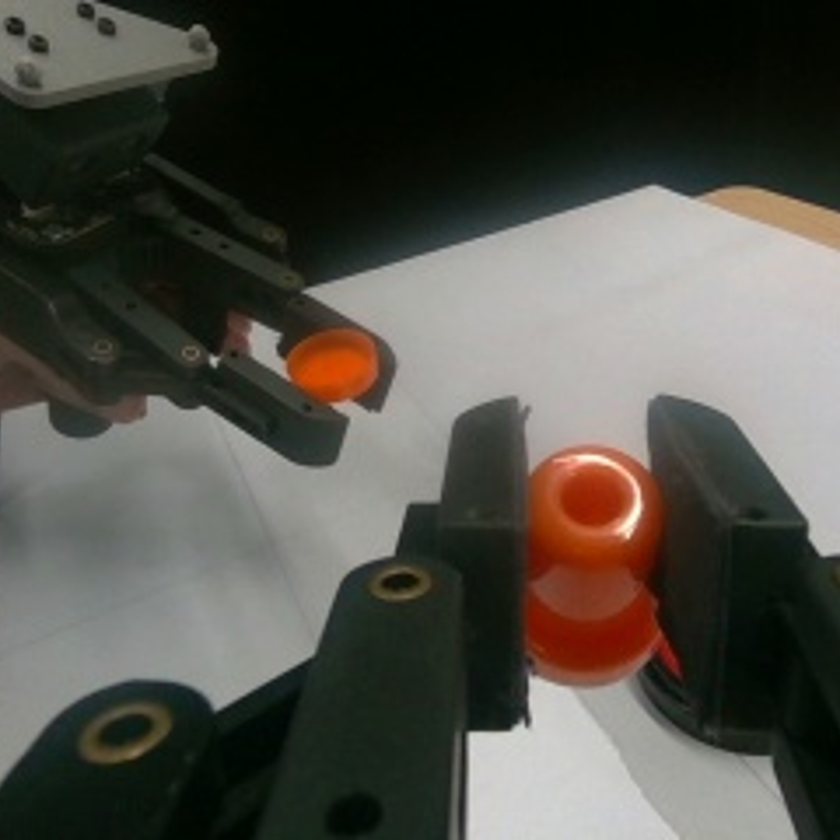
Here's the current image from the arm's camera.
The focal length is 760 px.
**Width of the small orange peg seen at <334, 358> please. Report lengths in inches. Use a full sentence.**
The width of the small orange peg seen at <334, 358> is 1.0 in.

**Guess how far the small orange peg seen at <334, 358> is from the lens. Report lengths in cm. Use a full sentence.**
Seen from the camera, the small orange peg seen at <334, 358> lies at a depth of 22.5 cm.

